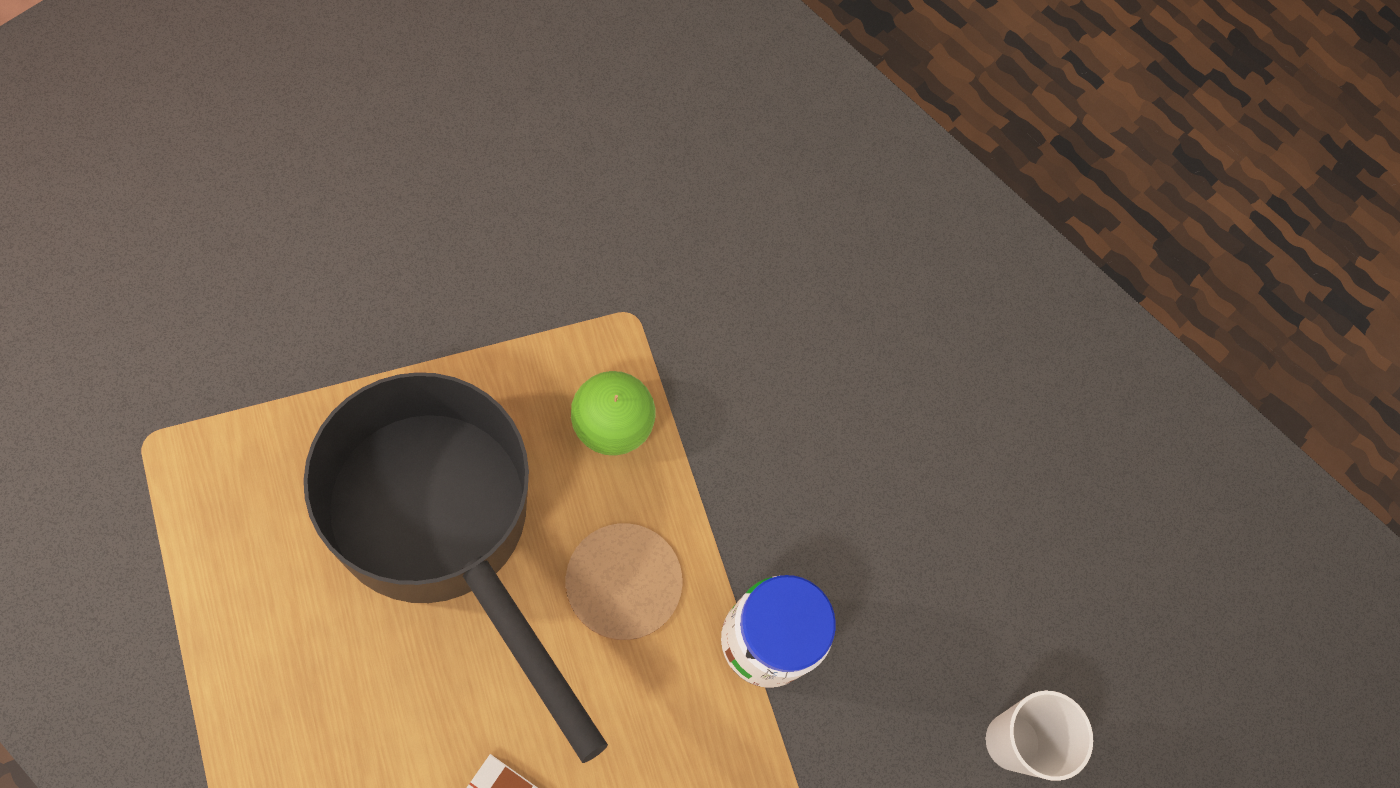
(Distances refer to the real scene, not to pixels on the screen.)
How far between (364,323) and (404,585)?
0.273 metres

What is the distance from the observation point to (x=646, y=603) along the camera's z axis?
100.2 centimetres

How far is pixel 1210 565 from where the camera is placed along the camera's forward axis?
1084mm

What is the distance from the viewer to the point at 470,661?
97.2cm

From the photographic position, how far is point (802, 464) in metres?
1.067

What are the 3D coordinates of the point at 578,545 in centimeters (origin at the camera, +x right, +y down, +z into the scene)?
(-10.3, 12.8, 101.2)

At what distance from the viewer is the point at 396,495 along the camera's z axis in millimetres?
1006

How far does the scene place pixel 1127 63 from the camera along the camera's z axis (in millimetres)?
2136

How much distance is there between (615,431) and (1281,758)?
0.640 metres

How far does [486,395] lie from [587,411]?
8.9cm

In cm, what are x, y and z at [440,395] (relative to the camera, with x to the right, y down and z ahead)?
(-21.5, 0.1, 98.8)

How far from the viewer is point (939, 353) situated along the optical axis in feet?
3.679

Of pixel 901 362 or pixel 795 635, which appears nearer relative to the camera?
pixel 795 635

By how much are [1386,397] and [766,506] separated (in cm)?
141.9

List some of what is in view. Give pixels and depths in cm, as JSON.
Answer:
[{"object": "pot", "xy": [435, 511], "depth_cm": 100.6}, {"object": "coaster", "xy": [623, 581], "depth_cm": 100.6}]

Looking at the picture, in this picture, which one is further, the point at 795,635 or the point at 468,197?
the point at 468,197

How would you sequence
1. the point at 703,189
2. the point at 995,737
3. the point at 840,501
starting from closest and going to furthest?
the point at 995,737, the point at 840,501, the point at 703,189

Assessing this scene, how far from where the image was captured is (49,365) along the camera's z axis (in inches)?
39.80
